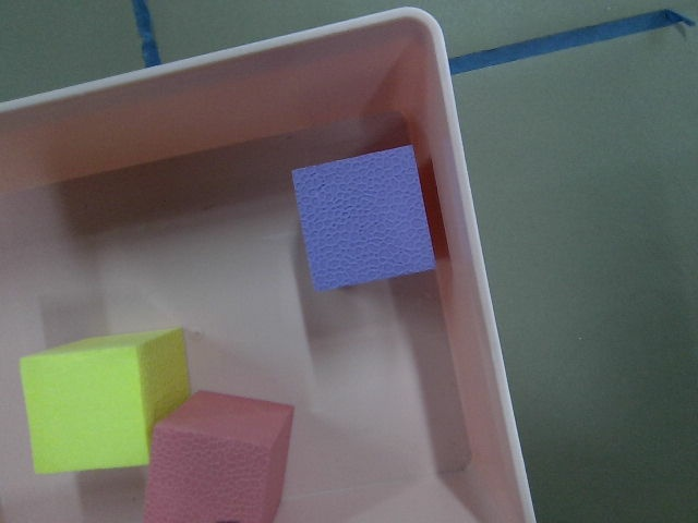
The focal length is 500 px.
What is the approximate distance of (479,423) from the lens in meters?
0.266

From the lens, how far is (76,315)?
31.9 centimetres

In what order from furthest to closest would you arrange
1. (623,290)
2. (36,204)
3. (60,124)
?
1. (36,204)
2. (623,290)
3. (60,124)

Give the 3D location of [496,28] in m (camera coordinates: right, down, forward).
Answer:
(0.088, -0.139, 0.302)

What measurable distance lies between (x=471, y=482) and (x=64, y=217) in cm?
29.6

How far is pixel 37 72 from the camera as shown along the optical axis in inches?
12.69

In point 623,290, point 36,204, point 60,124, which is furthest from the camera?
point 36,204

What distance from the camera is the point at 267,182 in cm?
31.0

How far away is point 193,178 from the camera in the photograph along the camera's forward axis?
1.028 feet

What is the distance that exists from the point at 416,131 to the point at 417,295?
9.7 centimetres

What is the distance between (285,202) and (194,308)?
0.286ft

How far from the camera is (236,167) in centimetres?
31.1

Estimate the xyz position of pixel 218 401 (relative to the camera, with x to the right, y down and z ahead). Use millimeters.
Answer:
(-78, 84, 298)

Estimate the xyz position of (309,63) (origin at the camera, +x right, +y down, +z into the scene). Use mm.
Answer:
(-18, -88, 226)

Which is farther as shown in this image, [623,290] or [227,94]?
[623,290]

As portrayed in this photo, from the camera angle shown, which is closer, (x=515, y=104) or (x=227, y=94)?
(x=227, y=94)

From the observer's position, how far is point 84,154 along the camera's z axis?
0.927 feet

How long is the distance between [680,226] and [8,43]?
0.433 m

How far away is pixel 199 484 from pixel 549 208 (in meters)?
0.245

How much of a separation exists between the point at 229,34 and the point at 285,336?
0.626ft

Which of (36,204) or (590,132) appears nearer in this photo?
(590,132)

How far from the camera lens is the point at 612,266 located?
0.978ft

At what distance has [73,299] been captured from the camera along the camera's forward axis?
319 mm
